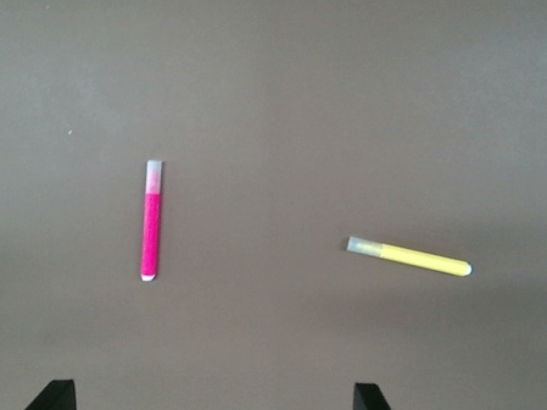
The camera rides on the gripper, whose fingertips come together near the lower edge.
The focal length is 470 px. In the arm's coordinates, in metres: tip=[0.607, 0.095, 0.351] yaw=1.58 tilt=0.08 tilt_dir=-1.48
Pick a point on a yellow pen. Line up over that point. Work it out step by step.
Yellow pen: at (407, 258)
Where the gripper would land: (265, 237)
Error right in the image ~ 0.151 m
Error up in the image ~ -0.022 m
Image right, in the arm's axes = (cos(yaw), sin(yaw)) = (cos(1.58), sin(1.58)) = (-0.009, 1.000)
Image up, in the arm's axes = (-sin(yaw), cos(yaw)) = (-1.000, -0.009)
Move = error right * image right + error up * image up = 0.151 * (-0.009, 1.000) + (-0.022) * (-1.000, -0.009) = (0.021, 0.151) m
New position = tip + move = (0.607, 0.095) + (0.021, 0.151) = (0.628, 0.246) m
Length of the move = sqrt(0.021**2 + 0.151**2) = 0.152 m
Lined up already (within 0.02 m)? 0.152 >= 0.02, so no
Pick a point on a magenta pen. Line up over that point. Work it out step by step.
Magenta pen: at (152, 219)
Where the gripper would land: (265, 237)
Error right in the image ~ -0.123 m
Error up in the image ~ 0.022 m
Image right, in the arm's axes = (cos(yaw), sin(yaw)) = (cos(1.58), sin(1.58)) = (-0.009, 1.000)
Image up, in the arm's axes = (-sin(yaw), cos(yaw)) = (-1.000, -0.009)
Move = error right * image right + error up * image up = -0.123 * (-0.009, 1.000) + 0.022 * (-1.000, -0.009) = (-0.021, -0.123) m
New position = tip + move = (0.607, 0.095) + (-0.021, -0.123) = (0.586, -0.028) m
Length of the move = sqrt((-0.021)**2 + (-0.123)**2) = 0.125 m
Lined up already (within 0.02 m)? 0.125 >= 0.02, so no
